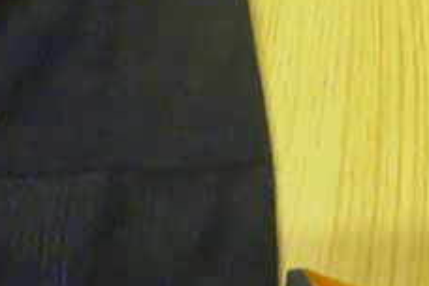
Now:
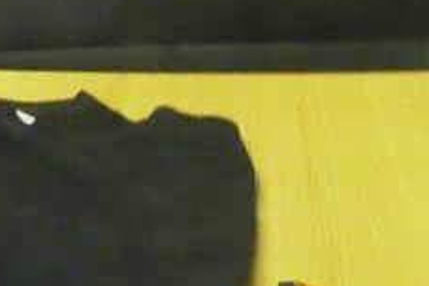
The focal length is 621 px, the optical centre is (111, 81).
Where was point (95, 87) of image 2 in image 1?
out of view
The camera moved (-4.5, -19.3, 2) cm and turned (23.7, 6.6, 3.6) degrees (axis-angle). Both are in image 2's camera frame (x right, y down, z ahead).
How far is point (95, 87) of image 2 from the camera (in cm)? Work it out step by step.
In image 1: out of view, so can't triangulate
Depth: about 68.0 cm
